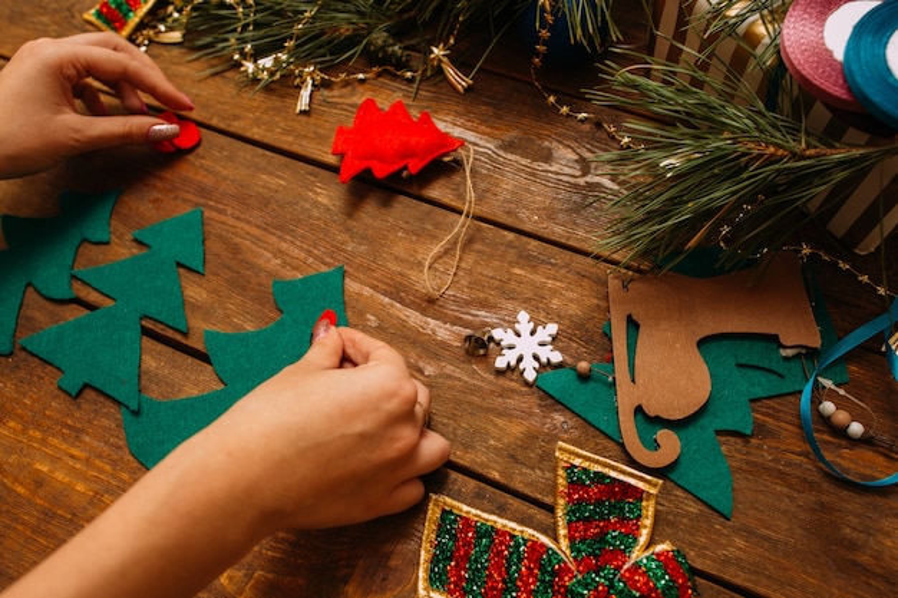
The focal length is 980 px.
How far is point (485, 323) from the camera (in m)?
0.59
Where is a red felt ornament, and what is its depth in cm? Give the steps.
Position in the image: (389, 141)
Opposite edges: (333, 145), (461, 139)
Span in pixels = √((461 − 333)² + (145 − 139)²) = 128 px
True span ≈ 8.3 cm
Depth = focal length × true span ÷ span in pixels = 980 × 8.3 ÷ 128 = 63.5 cm
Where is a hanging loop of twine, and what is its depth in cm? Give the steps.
Position in the image: (455, 231)
Opposite edges: (435, 299), (472, 148)
Span in pixels = √((472 − 435)² + (299 − 148)²) = 155 px
True span ≈ 9.9 cm
Depth = focal length × true span ÷ span in pixels = 980 × 9.9 ÷ 155 = 62.6 cm
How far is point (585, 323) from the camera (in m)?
0.59
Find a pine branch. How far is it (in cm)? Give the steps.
Position in the image: (712, 168)
Opposite edges: (594, 157), (895, 154)
Span in pixels = √((895 − 594)² + (157 − 154)²) = 301 px
True span ≈ 17.2 cm
Depth = focal length × true span ÷ span in pixels = 980 × 17.2 ÷ 301 = 56.0 cm
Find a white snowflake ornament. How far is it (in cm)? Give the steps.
Position in the image: (527, 347)
Opposite edges: (495, 340), (560, 353)
Span in pixels = √((560 − 495)² + (353 − 340)²) = 66 px
True span ≈ 3.9 cm
Depth = focal length × true span ÷ span in pixels = 980 × 3.9 ÷ 66 = 57.9 cm
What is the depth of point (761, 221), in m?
0.56
